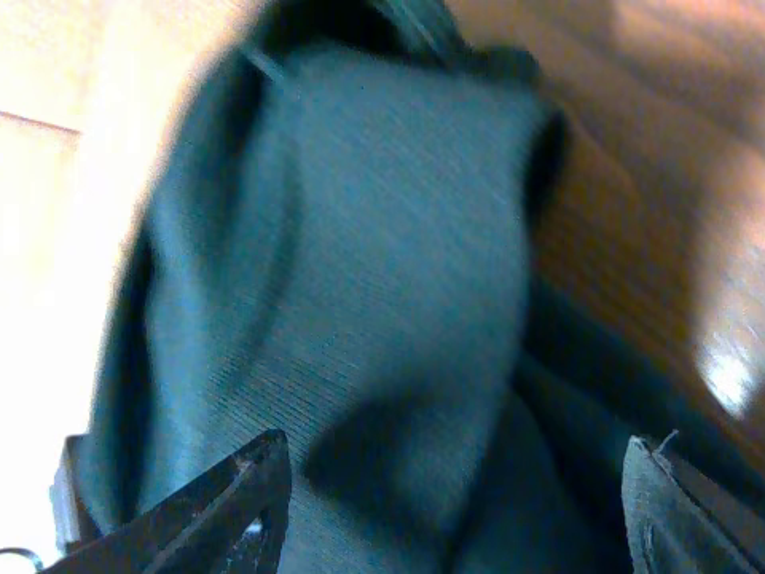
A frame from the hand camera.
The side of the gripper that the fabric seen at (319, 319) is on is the left.
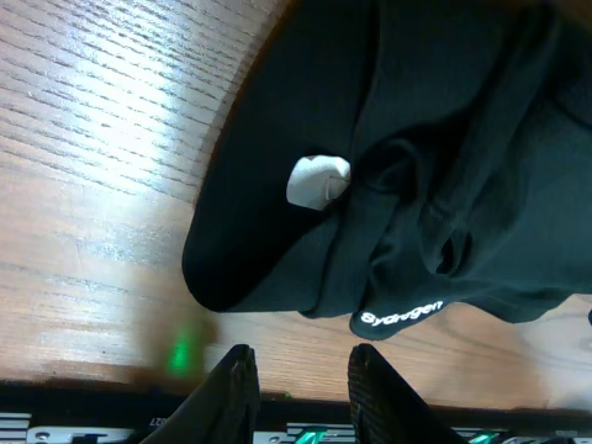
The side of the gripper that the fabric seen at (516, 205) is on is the right.
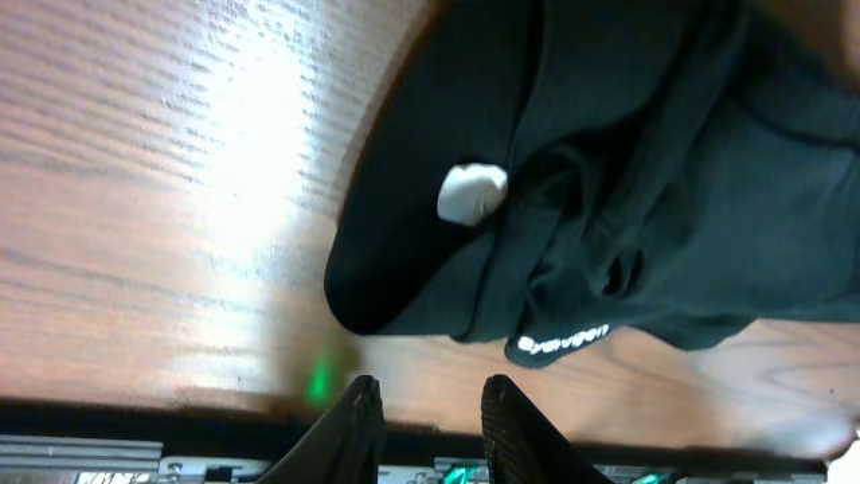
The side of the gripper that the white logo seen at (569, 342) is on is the right.
